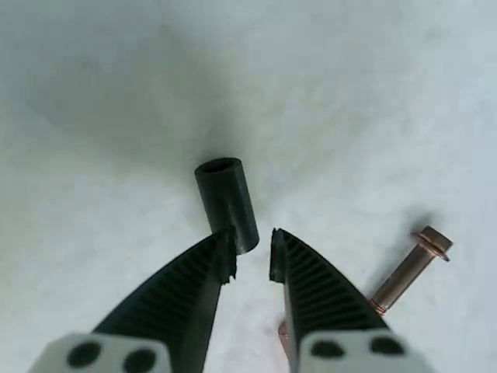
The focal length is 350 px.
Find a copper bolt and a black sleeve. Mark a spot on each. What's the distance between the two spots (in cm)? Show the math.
Copper bolt: at (408, 268), depth: about 18.3 cm
Black sleeve: at (227, 198), depth: about 13.0 cm
Difference across the image: about 9.7 cm
Depth difference = 18.3 - 13.0 = 5.3 cm
Distance = sqrt(difference across the image^2 + depth difference^2) = sqrt(9.7^2 + 5.3^2) = 11.1 cm
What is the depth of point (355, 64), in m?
0.150
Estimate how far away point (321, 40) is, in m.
0.141
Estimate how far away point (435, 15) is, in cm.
15.9
